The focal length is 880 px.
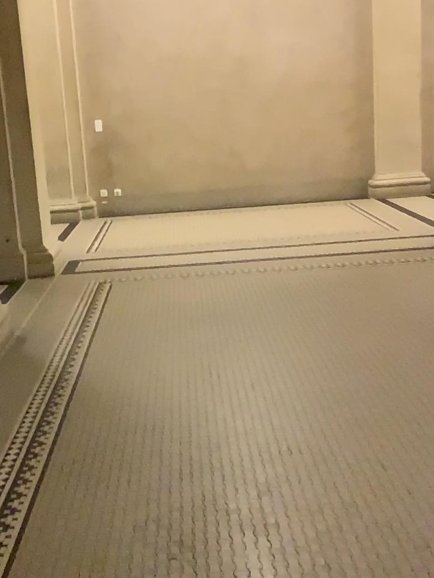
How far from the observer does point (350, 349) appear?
15.5ft

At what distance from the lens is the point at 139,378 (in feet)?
14.5

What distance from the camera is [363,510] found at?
2.96 meters

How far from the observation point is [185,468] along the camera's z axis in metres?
3.36

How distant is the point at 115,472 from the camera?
334cm

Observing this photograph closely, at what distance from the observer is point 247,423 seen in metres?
3.79
